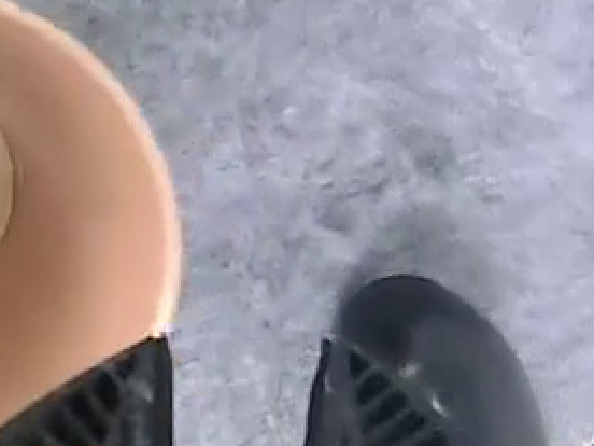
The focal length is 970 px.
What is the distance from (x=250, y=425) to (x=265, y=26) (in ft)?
0.326

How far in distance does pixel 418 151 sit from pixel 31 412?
0.537 feet

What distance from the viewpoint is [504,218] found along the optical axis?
26.9 centimetres

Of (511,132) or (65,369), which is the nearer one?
(65,369)

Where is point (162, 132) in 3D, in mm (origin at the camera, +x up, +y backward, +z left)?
(21, -225, 31)

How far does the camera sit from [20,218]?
203 millimetres

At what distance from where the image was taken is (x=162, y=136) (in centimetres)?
22.5

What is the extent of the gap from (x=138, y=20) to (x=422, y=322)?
0.096 metres

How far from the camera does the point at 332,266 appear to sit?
0.816 feet

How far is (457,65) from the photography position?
255 millimetres

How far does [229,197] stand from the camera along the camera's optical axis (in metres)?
0.234

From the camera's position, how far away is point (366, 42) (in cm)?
24.3

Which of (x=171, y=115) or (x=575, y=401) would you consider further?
(x=575, y=401)

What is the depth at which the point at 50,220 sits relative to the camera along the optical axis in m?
0.187

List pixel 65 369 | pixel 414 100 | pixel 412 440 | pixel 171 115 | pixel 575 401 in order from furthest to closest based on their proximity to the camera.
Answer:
1. pixel 575 401
2. pixel 414 100
3. pixel 171 115
4. pixel 65 369
5. pixel 412 440

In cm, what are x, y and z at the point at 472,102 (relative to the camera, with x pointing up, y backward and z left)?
(3.2, -25.9, -4.6)

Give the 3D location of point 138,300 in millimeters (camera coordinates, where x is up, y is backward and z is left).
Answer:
(-12, -146, 24)

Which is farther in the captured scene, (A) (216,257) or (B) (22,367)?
(A) (216,257)

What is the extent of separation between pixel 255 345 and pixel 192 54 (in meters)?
0.074

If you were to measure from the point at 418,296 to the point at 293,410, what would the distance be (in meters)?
0.046

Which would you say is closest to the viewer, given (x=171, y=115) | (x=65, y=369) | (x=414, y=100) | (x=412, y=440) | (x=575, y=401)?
(x=412, y=440)

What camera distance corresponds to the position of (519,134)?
10.51 inches

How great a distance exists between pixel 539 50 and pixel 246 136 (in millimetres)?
87
